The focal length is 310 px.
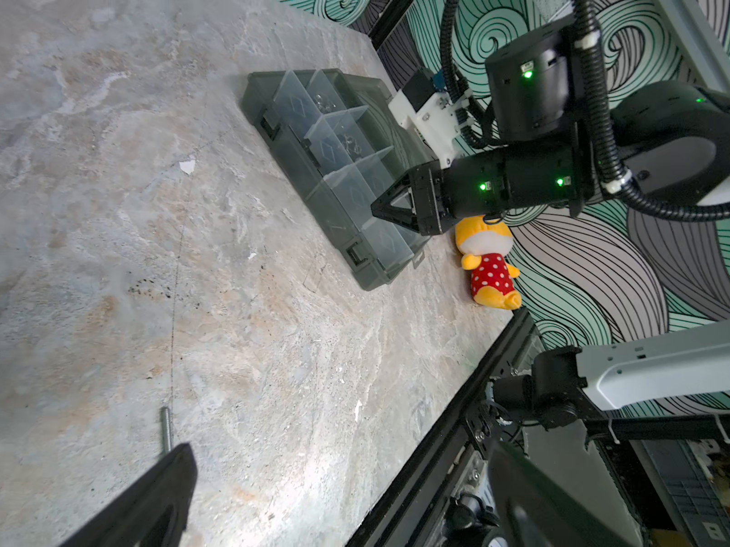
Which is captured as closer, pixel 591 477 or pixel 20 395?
pixel 20 395

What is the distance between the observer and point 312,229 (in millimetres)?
410

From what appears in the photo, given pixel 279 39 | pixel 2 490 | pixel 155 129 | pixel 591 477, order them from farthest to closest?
pixel 591 477 > pixel 279 39 > pixel 155 129 > pixel 2 490

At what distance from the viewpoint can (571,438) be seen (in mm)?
664

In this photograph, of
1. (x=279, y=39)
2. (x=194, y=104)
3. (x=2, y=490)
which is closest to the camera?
(x=2, y=490)

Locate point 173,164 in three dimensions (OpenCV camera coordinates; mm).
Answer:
(-203, -108, 313)

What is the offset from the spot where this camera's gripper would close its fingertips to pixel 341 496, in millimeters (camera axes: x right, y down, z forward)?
(-17, 158, 211)

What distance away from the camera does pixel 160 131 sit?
317 mm

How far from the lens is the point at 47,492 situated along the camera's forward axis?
0.586 ft

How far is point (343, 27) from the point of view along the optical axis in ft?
2.263

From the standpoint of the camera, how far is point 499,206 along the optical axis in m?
0.288

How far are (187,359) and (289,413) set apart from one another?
108 mm

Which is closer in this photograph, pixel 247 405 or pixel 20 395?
pixel 20 395

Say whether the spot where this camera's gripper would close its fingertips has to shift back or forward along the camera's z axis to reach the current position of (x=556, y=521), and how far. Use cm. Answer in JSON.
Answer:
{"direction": "back", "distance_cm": 2.6}

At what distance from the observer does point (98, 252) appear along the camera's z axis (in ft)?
0.794

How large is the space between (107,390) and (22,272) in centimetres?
10.2

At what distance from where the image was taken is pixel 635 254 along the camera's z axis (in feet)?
2.059

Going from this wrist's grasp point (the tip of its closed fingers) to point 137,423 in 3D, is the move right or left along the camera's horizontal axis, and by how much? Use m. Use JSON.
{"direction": "left", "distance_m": 0.167}

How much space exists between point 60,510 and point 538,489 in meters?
0.274

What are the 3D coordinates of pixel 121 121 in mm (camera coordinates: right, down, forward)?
(-244, -142, 293)

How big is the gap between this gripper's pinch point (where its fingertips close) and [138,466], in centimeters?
21.4

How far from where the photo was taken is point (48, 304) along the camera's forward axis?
0.689ft

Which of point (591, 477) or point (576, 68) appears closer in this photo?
point (576, 68)

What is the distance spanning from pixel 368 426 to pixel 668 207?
1.049ft

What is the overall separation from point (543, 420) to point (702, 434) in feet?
1.425

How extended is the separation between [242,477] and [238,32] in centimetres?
55.1

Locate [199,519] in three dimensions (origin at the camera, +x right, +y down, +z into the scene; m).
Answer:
(-0.127, 0.177, 0.224)
